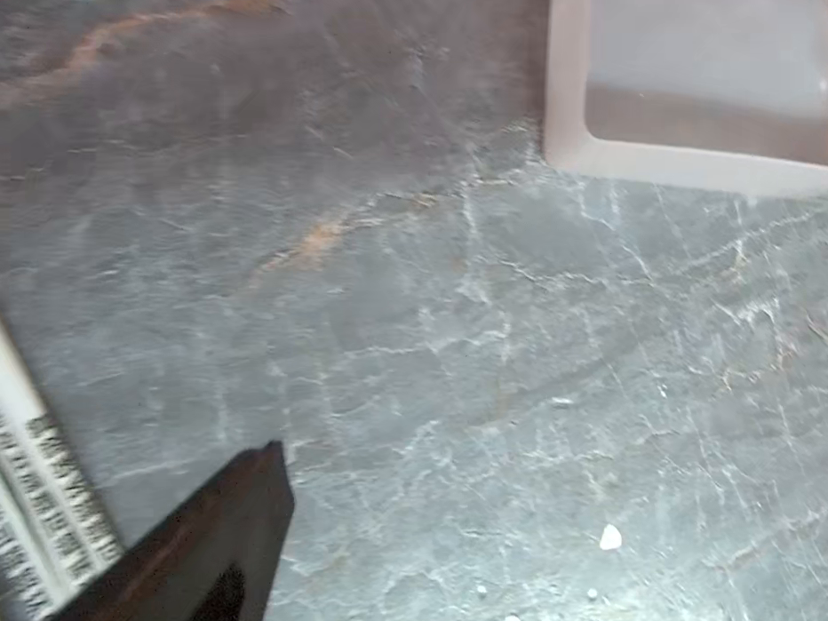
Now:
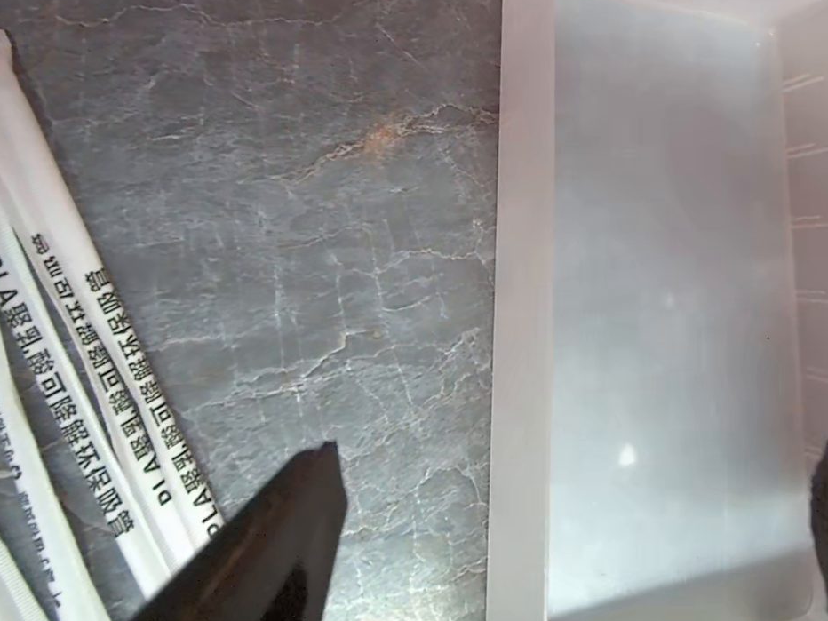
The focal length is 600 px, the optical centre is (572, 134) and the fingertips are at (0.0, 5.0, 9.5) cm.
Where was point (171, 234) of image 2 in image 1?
[113, 369]
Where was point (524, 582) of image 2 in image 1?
out of view
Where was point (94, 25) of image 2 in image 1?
[27, 176]
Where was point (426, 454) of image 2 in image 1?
[389, 561]
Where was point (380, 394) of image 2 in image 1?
[335, 504]
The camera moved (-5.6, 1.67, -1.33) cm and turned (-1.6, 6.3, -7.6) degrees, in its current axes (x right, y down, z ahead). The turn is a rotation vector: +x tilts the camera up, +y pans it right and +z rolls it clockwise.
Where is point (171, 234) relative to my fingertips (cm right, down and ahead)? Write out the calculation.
Match in image 1: (113, 369)
Lens distortion: small
Corrected for the turn = (113, 369) rotated by (1.6, -6.3, 7.6) degrees = (-26, 300)
Shift in x = -26 - 171 = -197 px
Pixels from centre = -26 - 572 = -598 px
Depth = (focal length × move right - pixels from centre × move ahead) / shift = (600 × (-5.6) - (-598) × (-1.33)) / (-197) = (-3360 - 795.34) / (-197) = -4155.34 / (-197) = 21.1 cm
Right of the camera ≈ -14.1 cm
Down from the camera ≈ 3.3 cm
From the fingertips = (right, down, depth) - fingertips = (-14.1, 3.3, 21.1) - (0.0, 5.0, 9.5) = (-14.1, -1.7, 11.6) cm
Is that point where the fingertips would close? no
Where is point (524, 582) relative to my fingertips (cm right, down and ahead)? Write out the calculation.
Match in image 1: out of view, so can't triangulate
Depth by eye ≈ 20.1 cm
Right of the camera ≈ -1.6 cm
Down from the camera ≈ 14.1 cm
From the fingertips = (right, down, depth) - fingertips = (-1.6, 14.1, 20.1) - (0.0, 5.0, 9.5) = (-1.6, 9.1, 10.6) cm
Is that point where the fingertips would close? no
